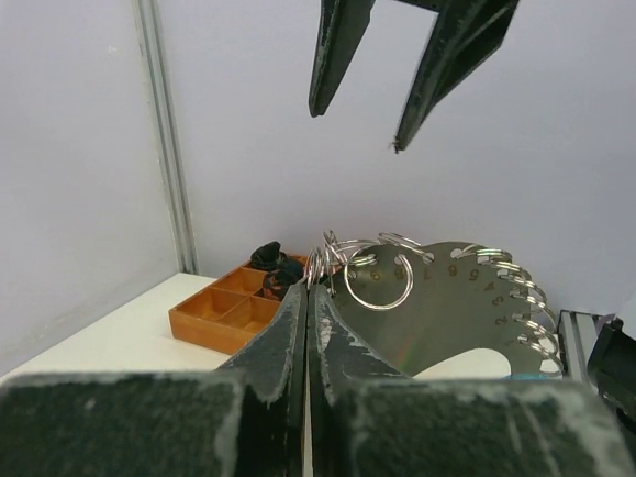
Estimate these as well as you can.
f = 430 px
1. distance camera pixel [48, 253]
Looks like 66.9 cm.
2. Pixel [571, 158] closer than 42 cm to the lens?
No.
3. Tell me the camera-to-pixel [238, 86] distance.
Approximately 77.0 cm.
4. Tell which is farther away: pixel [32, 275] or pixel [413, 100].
I think pixel [32, 275].
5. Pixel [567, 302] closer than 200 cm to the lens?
Yes.
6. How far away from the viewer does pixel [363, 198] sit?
Approximately 74.7 cm.
